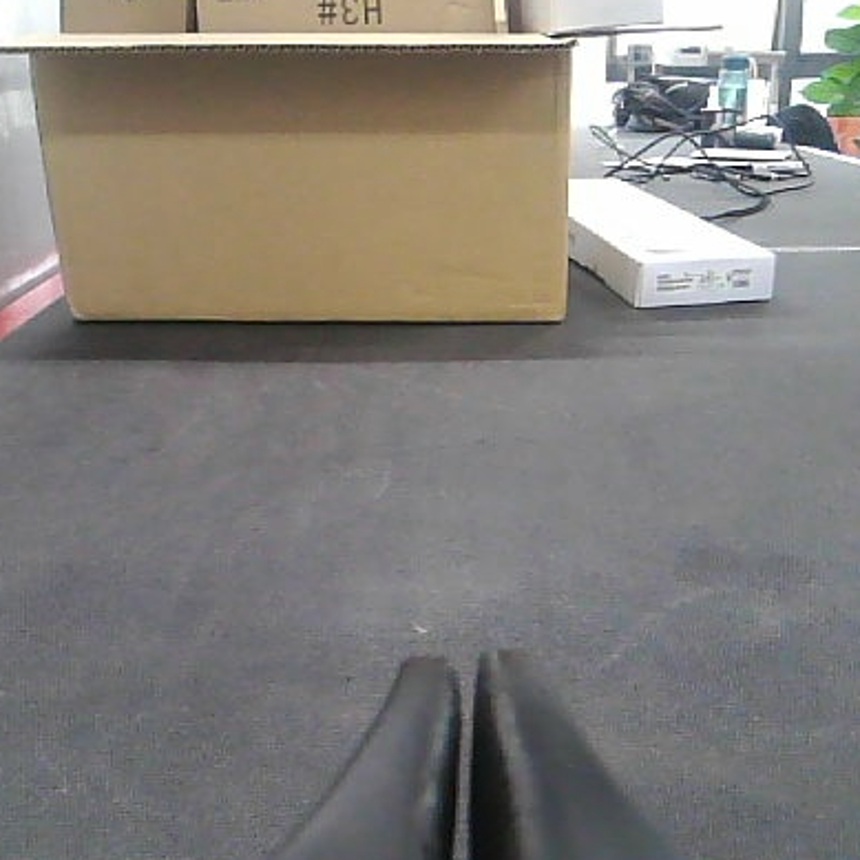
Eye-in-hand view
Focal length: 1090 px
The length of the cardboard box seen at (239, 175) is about 44.6 cm.
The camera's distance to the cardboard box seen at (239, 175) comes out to 94.3 cm.
